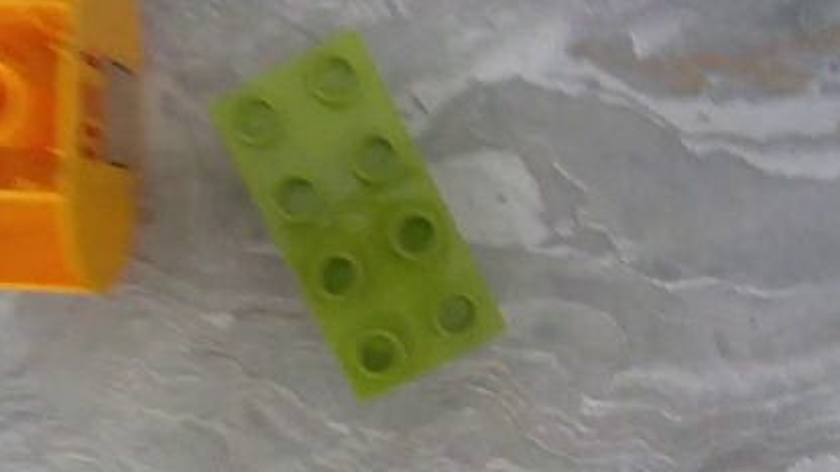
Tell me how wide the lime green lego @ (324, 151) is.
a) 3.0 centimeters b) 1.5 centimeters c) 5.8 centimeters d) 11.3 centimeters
a
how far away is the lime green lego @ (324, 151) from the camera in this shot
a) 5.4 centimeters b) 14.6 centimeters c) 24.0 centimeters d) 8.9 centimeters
b
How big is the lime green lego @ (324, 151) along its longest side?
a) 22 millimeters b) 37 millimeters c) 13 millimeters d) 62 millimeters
d
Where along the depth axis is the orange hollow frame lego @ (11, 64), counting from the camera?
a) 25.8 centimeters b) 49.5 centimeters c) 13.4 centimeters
c
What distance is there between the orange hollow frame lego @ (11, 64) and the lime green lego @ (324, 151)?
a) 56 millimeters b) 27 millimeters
a
